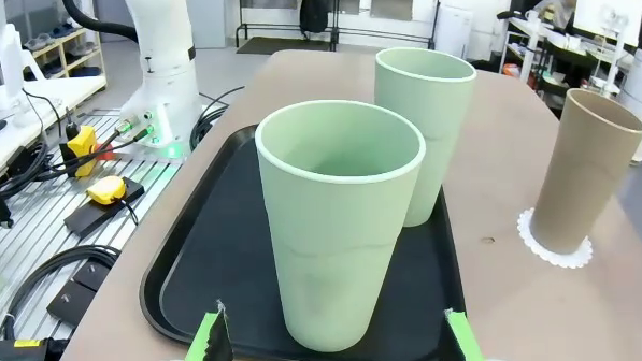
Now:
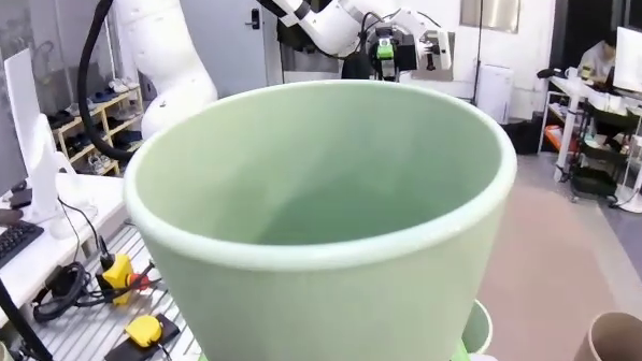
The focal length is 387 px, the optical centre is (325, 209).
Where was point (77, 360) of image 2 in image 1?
[35, 230]
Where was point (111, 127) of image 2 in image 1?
[68, 61]
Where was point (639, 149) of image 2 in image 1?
[597, 89]
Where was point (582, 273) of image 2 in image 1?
[547, 127]
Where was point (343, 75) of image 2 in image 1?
[302, 11]
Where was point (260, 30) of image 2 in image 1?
out of view
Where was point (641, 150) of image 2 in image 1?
[600, 91]
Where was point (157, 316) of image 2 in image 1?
[121, 178]
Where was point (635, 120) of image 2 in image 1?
[593, 62]
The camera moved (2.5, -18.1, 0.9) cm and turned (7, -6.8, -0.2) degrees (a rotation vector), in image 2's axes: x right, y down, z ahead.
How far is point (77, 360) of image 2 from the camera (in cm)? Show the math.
In image 1: (35, 230)
Lens distortion: too large to triangulate
Estimated depth ≈ 59.0 cm
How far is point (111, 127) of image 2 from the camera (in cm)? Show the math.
In image 1: (68, 61)
Lens distortion: too large to triangulate
Estimated depth ≈ 280.1 cm
